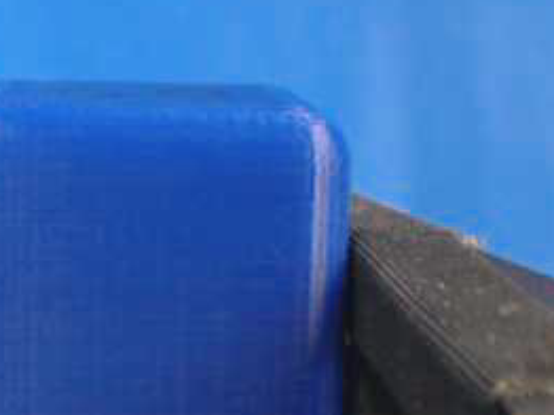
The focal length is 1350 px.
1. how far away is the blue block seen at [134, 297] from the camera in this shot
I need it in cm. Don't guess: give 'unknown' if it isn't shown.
Its depth is about 13.3cm.
